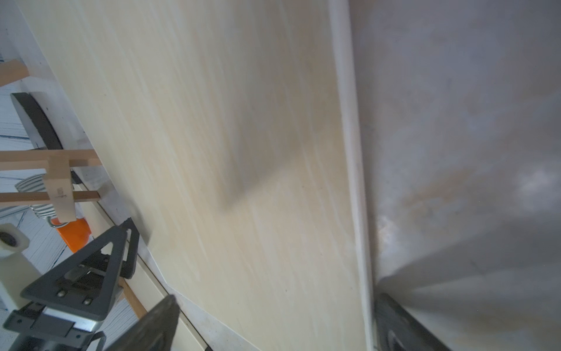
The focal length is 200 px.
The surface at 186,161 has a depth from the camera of 13.5 centimetres.
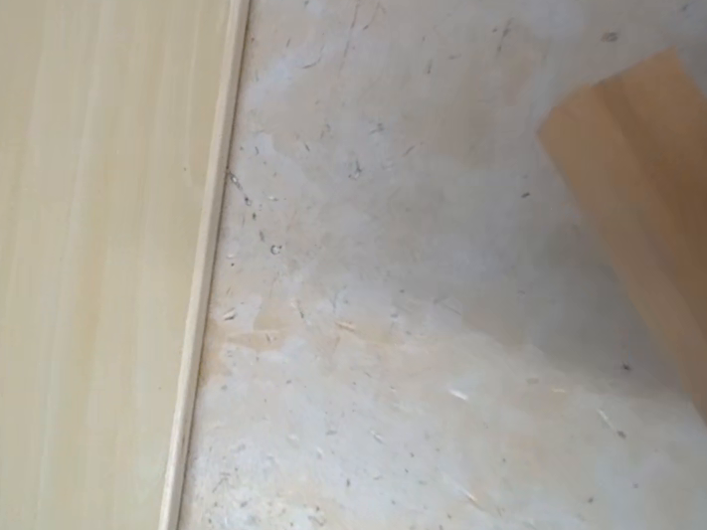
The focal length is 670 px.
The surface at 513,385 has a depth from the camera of 19.9 centimetres.
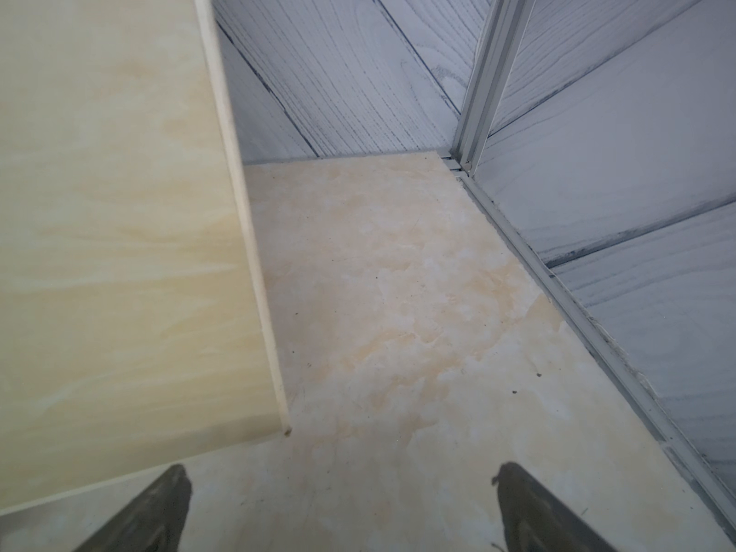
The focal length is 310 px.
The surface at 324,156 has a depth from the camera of 39.2 centimetres.
